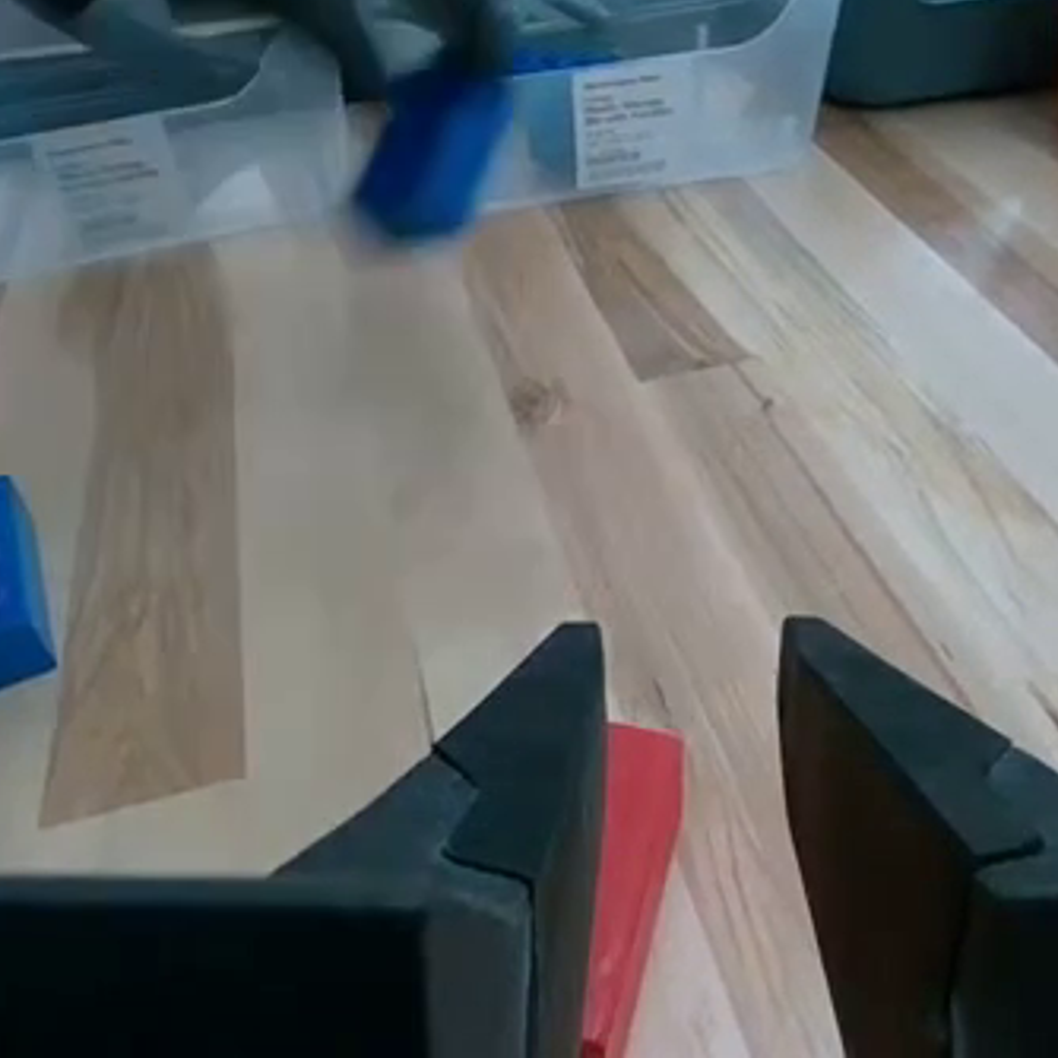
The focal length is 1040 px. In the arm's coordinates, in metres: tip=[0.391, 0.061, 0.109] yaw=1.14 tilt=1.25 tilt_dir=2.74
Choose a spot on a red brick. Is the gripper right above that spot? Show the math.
Red brick: pixel (631, 822)
Going straight down, the gripper lands: below the picture
Offset right in the picture ≈ -0.010 m
Offset up in the picture ≈ 0.036 m
Picture right, in the arm's axes = (cos(yaw), sin(yaw)) = (cos(1.14), sin(1.14)) = (0.418, 0.909)
Picture up, in the arm's axes = (-sin(yaw), cos(yaw)) = (-0.909, 0.418)
Move = offset right × picture right + offset up × picture up = -0.010 × (0.418, 0.909) + 0.036 × (-0.909, 0.418) = (-0.037, 0.006) m
Goal = tip + move = (0.391, 0.061) + (-0.037, 0.006) = (0.354, 0.067) m
Length of the move = √((-0.037)² + 0.006²) = 0.037 m
Lined up (within 0.02 m)? 0.037 ≥ 0.02, so no
